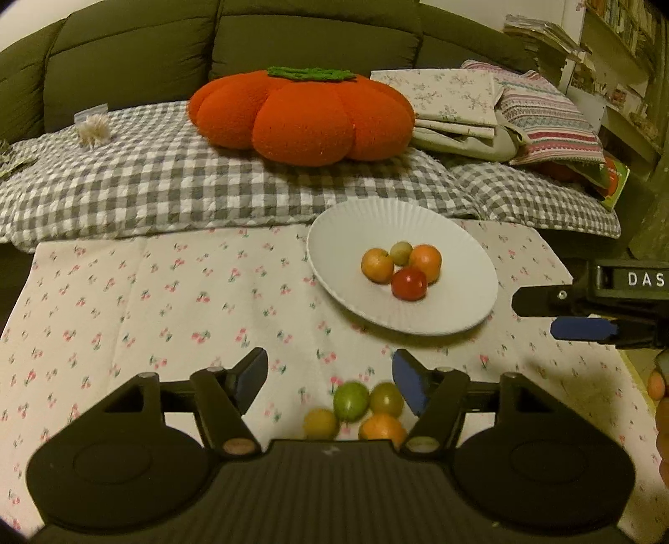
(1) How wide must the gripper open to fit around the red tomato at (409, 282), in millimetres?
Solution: 37 millimetres
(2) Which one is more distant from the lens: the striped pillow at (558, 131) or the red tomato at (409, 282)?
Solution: the striped pillow
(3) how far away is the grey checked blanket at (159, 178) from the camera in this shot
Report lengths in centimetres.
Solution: 35 centimetres
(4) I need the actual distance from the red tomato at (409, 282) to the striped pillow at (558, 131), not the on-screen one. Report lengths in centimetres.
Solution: 59 centimetres
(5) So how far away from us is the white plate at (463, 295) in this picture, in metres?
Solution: 0.31 metres
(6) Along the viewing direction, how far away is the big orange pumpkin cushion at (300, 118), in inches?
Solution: 13 inches
